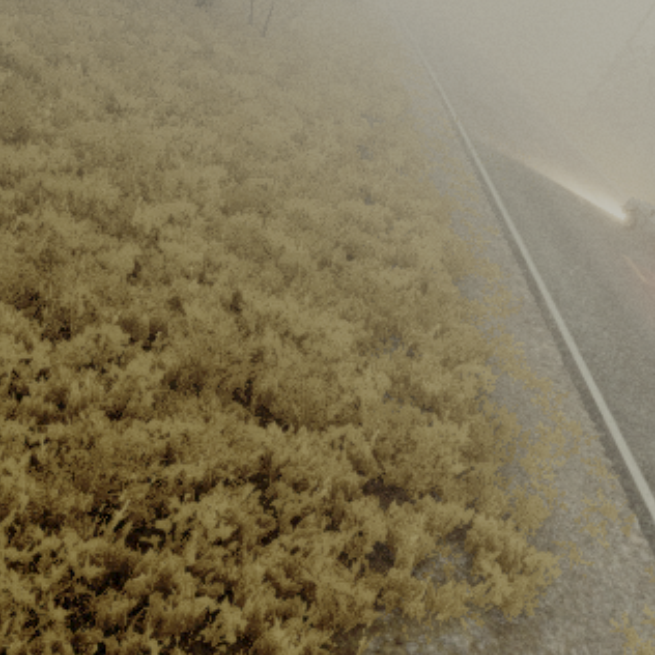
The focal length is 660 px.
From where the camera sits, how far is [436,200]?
535 inches

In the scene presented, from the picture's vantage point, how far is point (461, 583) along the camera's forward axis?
6.22m

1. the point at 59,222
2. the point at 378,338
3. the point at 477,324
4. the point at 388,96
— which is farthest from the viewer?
the point at 388,96

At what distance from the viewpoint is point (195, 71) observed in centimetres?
1453

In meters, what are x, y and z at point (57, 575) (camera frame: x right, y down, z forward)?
(-1.76, 1.62, 4.74)

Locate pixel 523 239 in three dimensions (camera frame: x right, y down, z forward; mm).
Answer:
(4554, -2057, 14773)

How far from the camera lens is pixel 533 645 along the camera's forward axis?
19.5ft

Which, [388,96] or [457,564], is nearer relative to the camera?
[457,564]

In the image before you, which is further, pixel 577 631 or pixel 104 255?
pixel 104 255

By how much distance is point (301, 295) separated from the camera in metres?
9.07

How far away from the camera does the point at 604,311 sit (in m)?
12.8

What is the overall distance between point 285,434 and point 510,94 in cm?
3220

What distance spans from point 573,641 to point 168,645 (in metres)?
3.63

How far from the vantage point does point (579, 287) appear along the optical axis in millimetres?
13460

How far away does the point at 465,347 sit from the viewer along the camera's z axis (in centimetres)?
889

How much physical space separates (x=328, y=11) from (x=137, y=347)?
92.7 ft

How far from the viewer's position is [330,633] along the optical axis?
524 centimetres

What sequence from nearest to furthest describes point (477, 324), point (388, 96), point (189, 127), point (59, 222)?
1. point (59, 222)
2. point (477, 324)
3. point (189, 127)
4. point (388, 96)

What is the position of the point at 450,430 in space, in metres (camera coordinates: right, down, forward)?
(1.35, 1.08, 7.04)

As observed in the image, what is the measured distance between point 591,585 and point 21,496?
213 inches

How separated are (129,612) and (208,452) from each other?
4.46 feet

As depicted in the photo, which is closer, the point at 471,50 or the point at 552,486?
the point at 552,486
